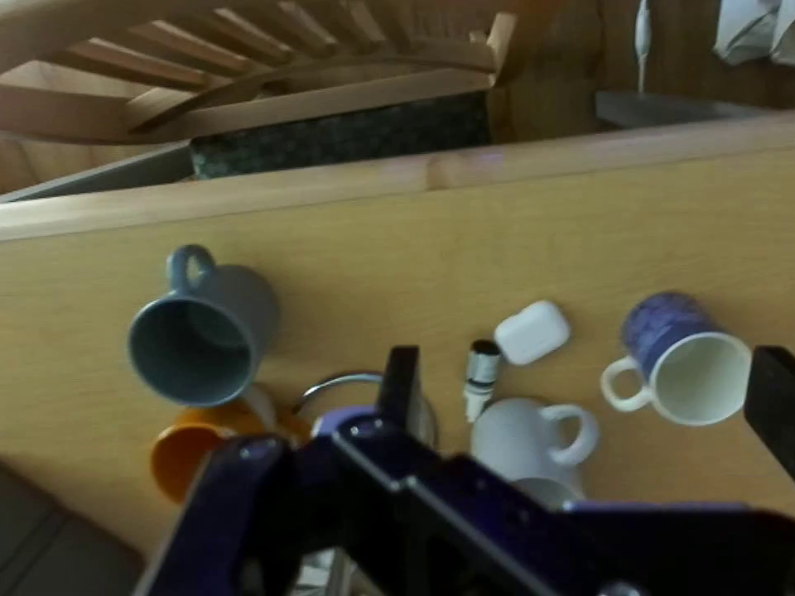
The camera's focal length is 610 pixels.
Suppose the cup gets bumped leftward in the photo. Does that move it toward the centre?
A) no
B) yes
A

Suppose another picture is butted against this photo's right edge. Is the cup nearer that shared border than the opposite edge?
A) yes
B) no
B

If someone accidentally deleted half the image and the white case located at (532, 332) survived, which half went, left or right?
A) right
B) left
B

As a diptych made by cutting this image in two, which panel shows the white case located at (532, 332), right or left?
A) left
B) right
B

